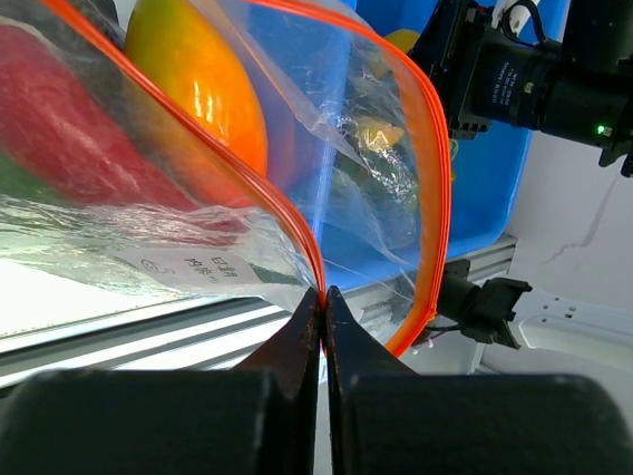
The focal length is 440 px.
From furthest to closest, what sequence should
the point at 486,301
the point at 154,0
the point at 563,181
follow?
1. the point at 563,181
2. the point at 486,301
3. the point at 154,0

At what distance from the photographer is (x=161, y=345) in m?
0.363

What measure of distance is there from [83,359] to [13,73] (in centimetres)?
24.0

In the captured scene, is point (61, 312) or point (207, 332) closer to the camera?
point (61, 312)

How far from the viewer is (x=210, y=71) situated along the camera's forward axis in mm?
172

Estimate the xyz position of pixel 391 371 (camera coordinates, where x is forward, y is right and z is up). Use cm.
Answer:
(7.9, 1.4, -2.5)

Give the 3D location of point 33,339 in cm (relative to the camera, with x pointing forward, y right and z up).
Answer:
(29.6, -19.2, -6.9)

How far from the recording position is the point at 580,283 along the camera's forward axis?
798 millimetres

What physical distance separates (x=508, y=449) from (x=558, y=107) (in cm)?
30.1

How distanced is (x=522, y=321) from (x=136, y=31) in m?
0.509

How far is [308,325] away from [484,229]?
39.3 cm

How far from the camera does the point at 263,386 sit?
3.7 centimetres

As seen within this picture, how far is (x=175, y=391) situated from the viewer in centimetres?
3.3

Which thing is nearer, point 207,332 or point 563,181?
point 207,332

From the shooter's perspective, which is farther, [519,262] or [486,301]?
[519,262]

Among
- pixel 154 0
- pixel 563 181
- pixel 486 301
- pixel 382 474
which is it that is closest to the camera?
pixel 382 474

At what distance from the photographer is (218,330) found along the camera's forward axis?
0.401 m

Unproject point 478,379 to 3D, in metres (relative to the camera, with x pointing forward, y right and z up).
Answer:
(0.033, 0.012, -0.011)

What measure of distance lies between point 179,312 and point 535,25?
35.1 centimetres

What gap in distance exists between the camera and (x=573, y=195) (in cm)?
78.7

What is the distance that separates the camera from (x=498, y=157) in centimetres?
45.9

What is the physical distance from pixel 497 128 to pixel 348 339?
430mm

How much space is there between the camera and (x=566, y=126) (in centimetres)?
27.6
